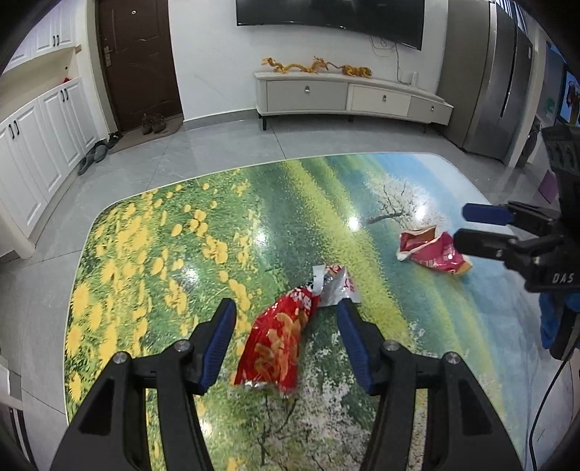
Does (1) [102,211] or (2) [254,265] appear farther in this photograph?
(1) [102,211]

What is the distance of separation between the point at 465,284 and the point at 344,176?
0.187 meters

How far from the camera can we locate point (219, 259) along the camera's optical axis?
0.185m

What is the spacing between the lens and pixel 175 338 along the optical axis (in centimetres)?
14.1

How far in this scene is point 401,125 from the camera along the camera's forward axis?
1.676 m

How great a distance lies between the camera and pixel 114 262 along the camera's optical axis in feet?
0.595

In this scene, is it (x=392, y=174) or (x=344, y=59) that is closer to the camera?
(x=392, y=174)

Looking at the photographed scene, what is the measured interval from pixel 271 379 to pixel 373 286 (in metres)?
0.106

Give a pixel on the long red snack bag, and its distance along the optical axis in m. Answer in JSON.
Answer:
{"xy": [279, 344], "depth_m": 0.124}

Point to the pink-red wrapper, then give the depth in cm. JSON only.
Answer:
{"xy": [433, 250], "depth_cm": 16.1}

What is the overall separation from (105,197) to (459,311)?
1.618 meters

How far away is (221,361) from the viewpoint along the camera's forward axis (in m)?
0.083

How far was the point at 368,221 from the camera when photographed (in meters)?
0.211

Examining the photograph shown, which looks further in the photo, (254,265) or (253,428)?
(254,265)

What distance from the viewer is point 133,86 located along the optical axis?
145.0cm

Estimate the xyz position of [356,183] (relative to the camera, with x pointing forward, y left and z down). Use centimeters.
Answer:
(24.9, -8.4, -7.3)

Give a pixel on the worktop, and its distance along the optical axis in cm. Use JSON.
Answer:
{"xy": [152, 254], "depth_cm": 18.9}

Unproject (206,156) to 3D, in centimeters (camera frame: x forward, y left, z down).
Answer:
(122.2, 49.0, -54.0)

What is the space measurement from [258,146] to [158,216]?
1209 millimetres

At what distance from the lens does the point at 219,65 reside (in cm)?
119.2
